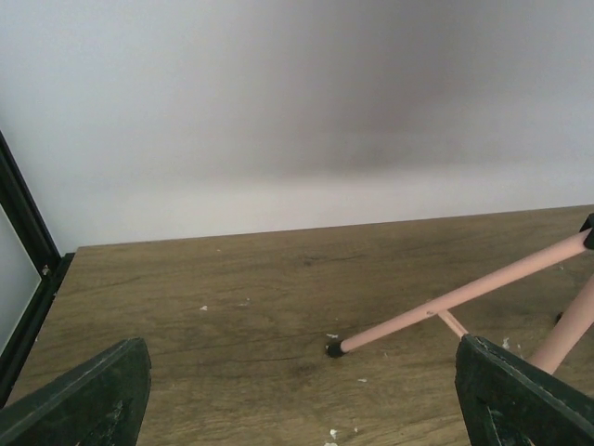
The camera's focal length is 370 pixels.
Input: how far do the fingers have to go forward to get to the pink stand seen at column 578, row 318
A rough figure will do. Don't use digits.
Output: sixteen centimetres
Input: From the wrist camera, does the pink stand show up left or right of the gripper?
Output: right
